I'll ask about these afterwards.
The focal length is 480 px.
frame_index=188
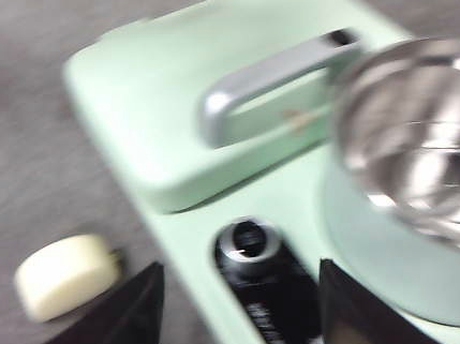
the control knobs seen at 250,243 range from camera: 0.29 metres
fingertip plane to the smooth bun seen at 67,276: 0.17 metres
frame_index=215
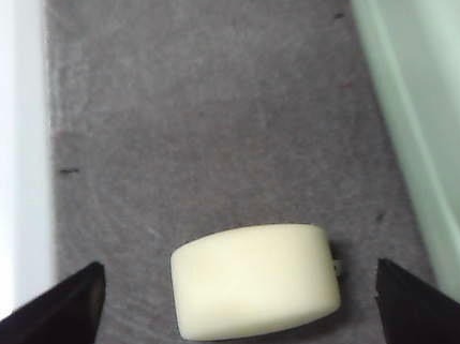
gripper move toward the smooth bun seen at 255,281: 0.00 metres right, 0.03 metres down, 0.03 metres forward
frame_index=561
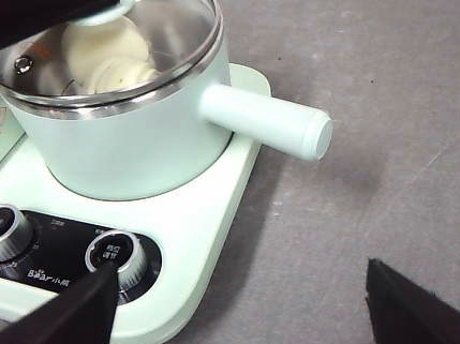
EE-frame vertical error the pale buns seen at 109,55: 0.02 metres up
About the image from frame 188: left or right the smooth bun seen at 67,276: Left
